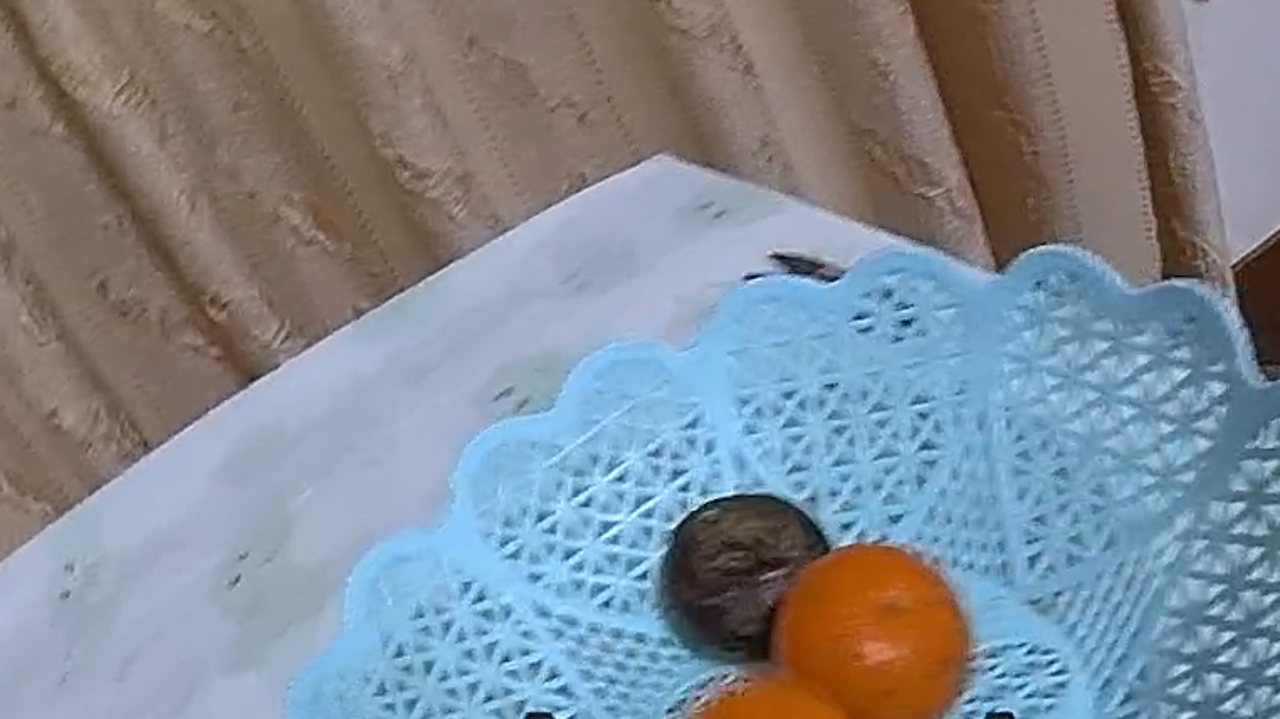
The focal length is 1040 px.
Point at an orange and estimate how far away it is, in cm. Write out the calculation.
Position in the image: (869, 629)
Edges: (800, 571), (955, 697)
Size in the image = sqrt((955 - 800)^2 + (697 - 571)^2) = 200 px
Physical size ≈ 3.9 cm
Depth = focal length * physical size / size in the image = 1040 * 3.9 / 200 = 20.3 cm
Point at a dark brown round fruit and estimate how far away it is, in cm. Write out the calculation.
Position in the image: (738, 553)
Edges: (693, 638), (776, 497)
Size in the image = sqrt((776 - 693)^2 + (638 - 497)^2) = 164 px
Physical size ≈ 3.7 cm
Depth = focal length * physical size / size in the image = 1040 * 3.7 / 164 = 23.5 cm
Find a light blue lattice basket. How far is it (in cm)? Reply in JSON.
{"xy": [1149, 523], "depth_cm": 20.6}
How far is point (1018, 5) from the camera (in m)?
0.773
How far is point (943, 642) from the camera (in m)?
0.191
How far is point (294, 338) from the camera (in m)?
0.641
